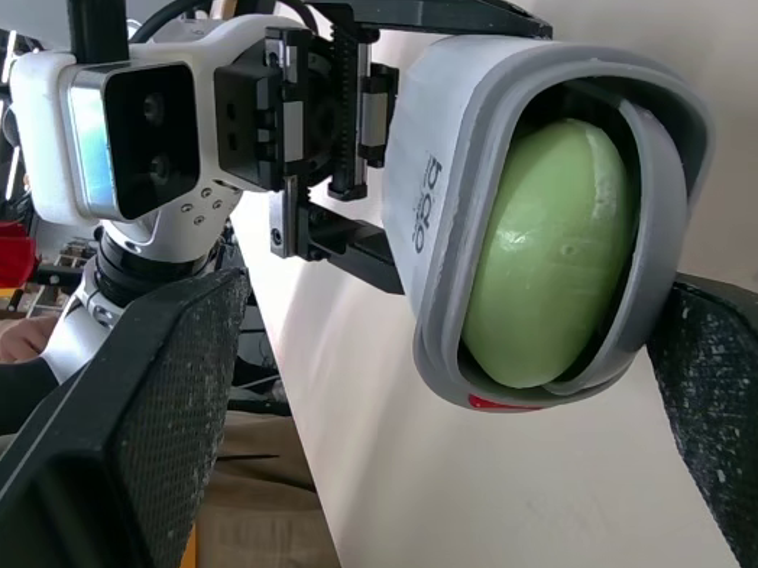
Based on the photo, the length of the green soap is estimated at 0.040 m.
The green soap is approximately 0.019 m in width.
